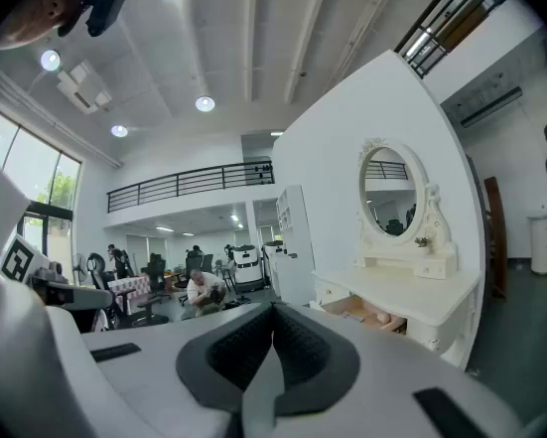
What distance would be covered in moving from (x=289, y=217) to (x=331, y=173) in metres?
1.18

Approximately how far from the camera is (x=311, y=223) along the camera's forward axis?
2.15 meters

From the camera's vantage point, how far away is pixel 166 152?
4.35 metres

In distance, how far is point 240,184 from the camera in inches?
177.19

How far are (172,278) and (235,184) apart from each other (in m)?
3.36

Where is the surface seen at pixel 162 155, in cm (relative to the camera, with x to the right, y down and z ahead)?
(-384.7, -225.1, 431.4)

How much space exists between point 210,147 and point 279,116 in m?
2.84

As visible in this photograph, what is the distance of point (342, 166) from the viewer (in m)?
1.21

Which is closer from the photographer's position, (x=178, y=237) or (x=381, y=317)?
(x=381, y=317)

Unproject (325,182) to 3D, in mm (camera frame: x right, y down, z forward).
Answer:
(563, -405, 1569)

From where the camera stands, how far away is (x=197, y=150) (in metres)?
4.52

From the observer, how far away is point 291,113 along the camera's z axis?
5296 millimetres

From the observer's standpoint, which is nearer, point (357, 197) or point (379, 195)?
point (379, 195)

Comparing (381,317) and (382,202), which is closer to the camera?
(381,317)

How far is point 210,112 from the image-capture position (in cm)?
475.6

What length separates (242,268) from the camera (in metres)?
3.17

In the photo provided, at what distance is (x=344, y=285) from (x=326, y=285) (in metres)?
0.23

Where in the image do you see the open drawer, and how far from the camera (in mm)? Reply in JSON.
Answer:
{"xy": [366, 313], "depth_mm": 553}
